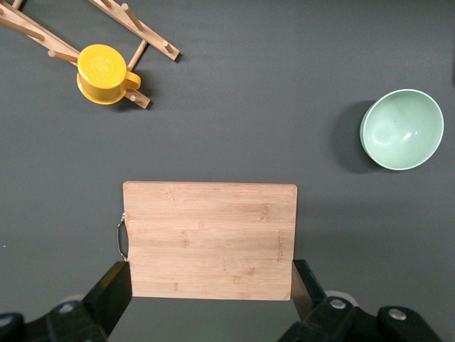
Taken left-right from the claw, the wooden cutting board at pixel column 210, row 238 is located 1 in to the left.
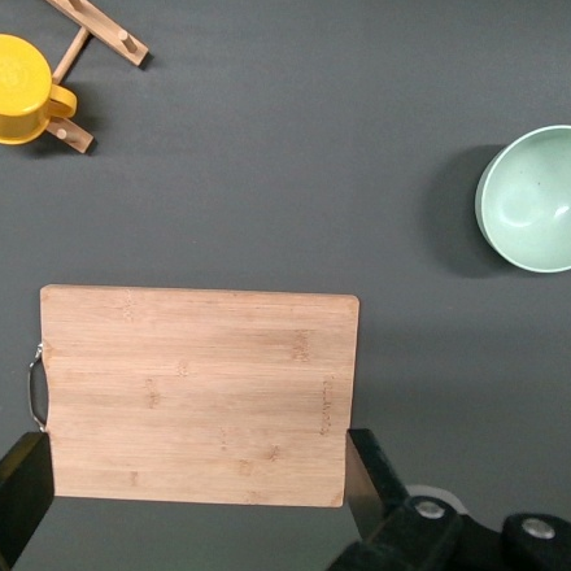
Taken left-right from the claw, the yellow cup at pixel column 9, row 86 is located 7 in to the left.
